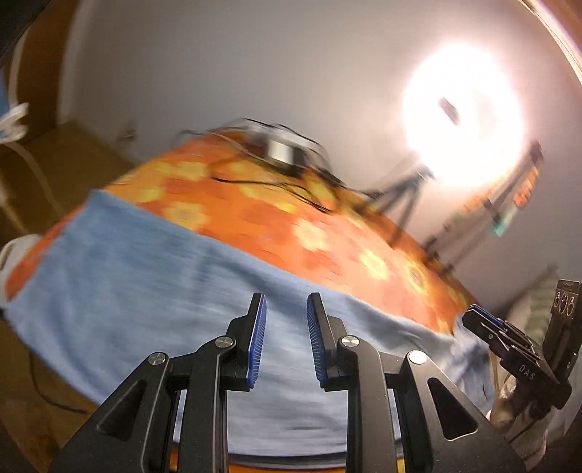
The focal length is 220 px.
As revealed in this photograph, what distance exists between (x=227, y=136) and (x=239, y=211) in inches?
10.77

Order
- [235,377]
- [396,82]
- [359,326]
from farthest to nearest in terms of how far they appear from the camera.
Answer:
1. [396,82]
2. [359,326]
3. [235,377]

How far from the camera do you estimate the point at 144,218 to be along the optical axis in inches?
9.64

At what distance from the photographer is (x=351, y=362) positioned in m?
0.07

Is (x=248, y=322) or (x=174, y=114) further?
(x=174, y=114)

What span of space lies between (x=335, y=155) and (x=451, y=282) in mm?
518

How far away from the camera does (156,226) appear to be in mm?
247

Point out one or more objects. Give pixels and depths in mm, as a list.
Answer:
- light blue pants (146, 291): 193 mm
- orange flowered table (291, 218): 380 mm

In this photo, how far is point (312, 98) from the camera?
17.59 inches

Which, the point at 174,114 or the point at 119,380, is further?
the point at 174,114

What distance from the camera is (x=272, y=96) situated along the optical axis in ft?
1.54

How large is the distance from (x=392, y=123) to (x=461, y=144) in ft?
0.61

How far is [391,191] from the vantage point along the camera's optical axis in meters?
0.46

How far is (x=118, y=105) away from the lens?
0.58 metres

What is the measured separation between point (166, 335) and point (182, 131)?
2.092ft

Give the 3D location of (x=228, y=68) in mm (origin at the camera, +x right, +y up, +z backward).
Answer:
(-151, 446, -444)

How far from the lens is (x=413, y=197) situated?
433 millimetres

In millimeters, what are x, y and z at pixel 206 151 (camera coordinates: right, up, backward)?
(-168, 183, -419)
